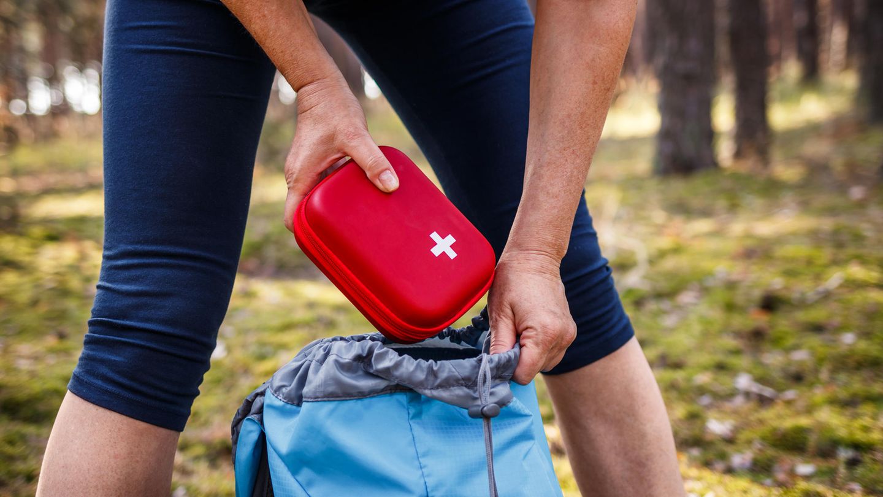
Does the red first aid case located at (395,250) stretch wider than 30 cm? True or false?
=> false
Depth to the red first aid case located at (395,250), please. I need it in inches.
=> 27.3 in
